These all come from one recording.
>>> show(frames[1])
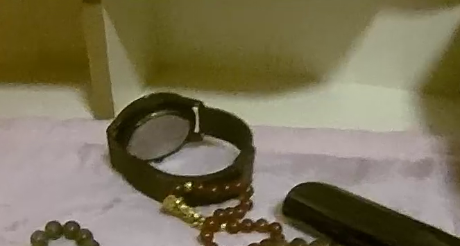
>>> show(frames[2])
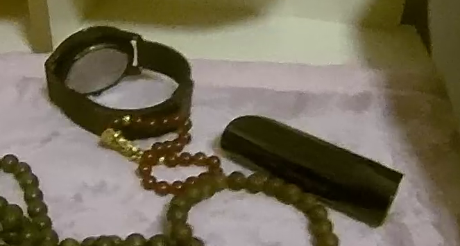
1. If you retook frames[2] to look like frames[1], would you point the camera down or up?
up
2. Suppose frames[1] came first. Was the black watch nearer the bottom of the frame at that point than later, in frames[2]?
yes
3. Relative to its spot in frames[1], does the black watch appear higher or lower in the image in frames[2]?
higher
